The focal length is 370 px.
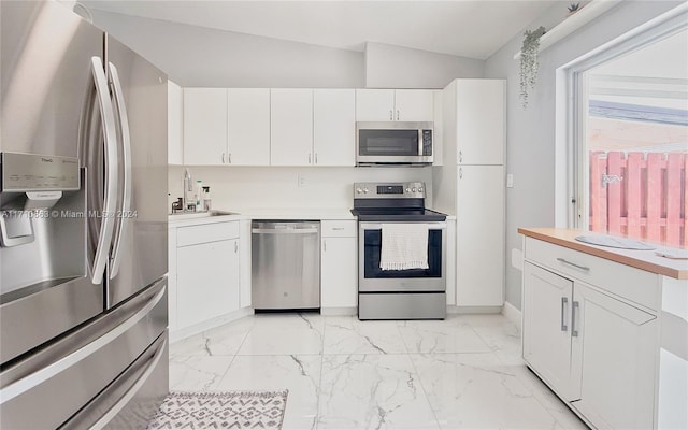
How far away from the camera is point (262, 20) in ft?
11.1

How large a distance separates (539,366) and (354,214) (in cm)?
182

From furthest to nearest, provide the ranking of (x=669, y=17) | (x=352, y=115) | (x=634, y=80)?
(x=352, y=115) > (x=634, y=80) > (x=669, y=17)

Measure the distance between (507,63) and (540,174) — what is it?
3.65ft

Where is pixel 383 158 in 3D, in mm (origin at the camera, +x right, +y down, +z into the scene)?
(366, -526, 3480)

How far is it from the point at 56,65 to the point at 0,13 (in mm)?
180

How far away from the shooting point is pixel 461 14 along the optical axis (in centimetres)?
286

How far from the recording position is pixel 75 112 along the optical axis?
1136 mm

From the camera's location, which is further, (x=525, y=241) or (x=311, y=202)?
(x=311, y=202)

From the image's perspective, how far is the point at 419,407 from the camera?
189 cm

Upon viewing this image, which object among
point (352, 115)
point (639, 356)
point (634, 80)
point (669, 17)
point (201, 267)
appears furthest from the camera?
point (352, 115)

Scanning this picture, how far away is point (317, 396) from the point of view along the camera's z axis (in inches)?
78.8

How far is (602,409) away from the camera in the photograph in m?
1.57

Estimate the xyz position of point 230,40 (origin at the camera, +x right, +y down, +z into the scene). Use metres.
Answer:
(-1.13, -1.73, 3.71)

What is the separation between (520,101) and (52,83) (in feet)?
9.80

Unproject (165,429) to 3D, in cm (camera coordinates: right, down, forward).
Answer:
(-83, 99, 172)

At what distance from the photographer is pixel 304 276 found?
10.7 feet

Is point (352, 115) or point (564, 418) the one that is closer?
point (564, 418)

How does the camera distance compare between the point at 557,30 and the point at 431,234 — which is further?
the point at 431,234

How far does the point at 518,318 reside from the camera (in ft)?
9.86

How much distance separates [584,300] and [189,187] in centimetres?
307

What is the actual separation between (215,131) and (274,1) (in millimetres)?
1223

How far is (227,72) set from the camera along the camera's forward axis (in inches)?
147
